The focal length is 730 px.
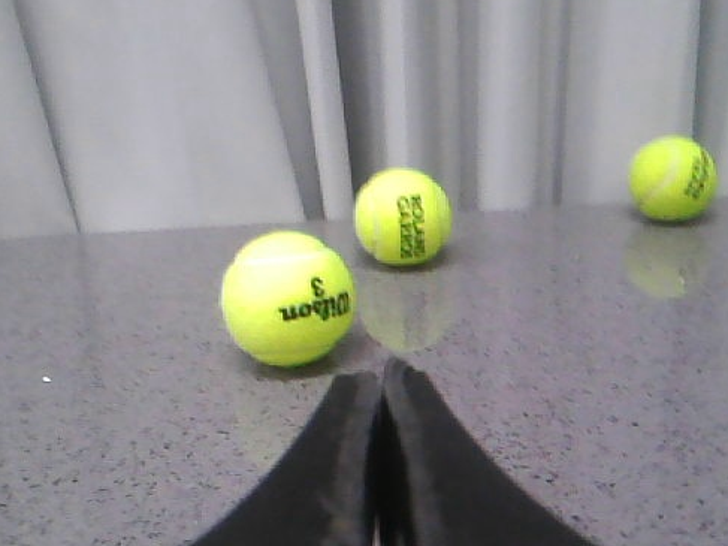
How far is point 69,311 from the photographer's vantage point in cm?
48.5

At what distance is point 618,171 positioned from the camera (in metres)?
0.67

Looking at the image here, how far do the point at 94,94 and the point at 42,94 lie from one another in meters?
0.04

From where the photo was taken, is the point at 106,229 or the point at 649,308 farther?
the point at 106,229

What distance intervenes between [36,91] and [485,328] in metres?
0.43

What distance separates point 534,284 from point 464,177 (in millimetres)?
218

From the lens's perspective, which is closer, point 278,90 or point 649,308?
point 649,308

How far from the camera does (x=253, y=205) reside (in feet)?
2.16

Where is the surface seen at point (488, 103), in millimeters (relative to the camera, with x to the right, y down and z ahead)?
(109, -149, 639)

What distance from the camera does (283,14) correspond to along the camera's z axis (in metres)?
0.61

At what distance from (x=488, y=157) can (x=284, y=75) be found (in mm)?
194

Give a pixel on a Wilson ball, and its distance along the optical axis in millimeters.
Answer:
(289, 299), 355 millimeters

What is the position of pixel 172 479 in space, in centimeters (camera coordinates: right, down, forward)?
(-7.7, 8.3, 30.1)

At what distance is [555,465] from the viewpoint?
29.4 centimetres

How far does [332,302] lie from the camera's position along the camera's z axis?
36.6 cm

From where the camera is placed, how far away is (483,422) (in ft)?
1.07

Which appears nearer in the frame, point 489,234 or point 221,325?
point 221,325

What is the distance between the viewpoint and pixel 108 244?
629mm
